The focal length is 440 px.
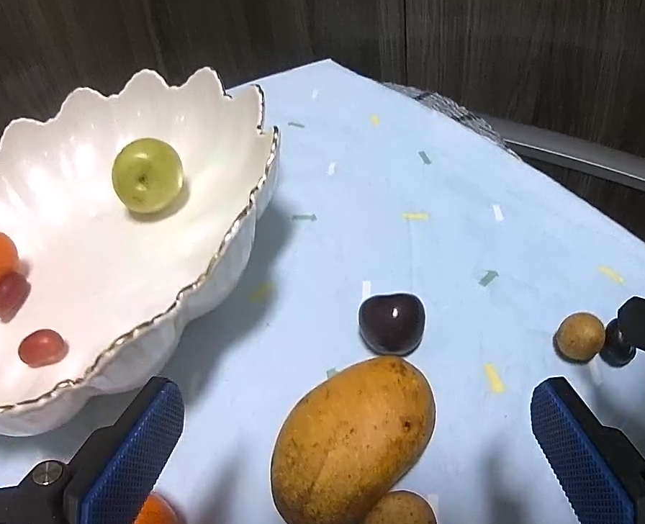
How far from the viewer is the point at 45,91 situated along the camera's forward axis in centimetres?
44.5

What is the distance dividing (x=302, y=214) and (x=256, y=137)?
0.189ft

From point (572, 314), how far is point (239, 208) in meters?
0.184

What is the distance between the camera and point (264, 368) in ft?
0.656

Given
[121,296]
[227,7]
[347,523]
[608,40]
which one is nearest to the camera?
[347,523]

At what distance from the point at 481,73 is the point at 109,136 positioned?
34.4cm

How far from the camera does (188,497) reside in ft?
0.523

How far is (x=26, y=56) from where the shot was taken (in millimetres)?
402

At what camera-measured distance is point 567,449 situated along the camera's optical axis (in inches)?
3.24

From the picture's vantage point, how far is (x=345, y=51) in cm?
44.7

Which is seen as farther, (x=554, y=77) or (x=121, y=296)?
(x=554, y=77)

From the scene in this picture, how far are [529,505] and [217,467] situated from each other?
0.126m

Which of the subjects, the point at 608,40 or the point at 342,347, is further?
the point at 608,40

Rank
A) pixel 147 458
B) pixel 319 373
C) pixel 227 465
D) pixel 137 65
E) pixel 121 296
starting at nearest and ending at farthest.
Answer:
pixel 147 458 < pixel 227 465 < pixel 319 373 < pixel 121 296 < pixel 137 65

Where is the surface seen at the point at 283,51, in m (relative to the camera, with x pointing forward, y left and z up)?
(0.485, 0.050, 0.251)

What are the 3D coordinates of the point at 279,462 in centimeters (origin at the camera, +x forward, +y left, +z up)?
(14.3, 1.6, -7.0)

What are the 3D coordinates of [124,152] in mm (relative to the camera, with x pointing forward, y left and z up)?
(253, 125, 67)

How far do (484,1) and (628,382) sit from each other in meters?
0.342

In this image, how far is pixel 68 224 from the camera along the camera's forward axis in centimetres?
28.9

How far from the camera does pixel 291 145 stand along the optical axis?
32.7cm

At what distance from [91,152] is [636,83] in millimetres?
475

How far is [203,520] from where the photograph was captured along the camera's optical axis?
0.497 ft

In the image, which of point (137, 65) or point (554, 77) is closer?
point (554, 77)
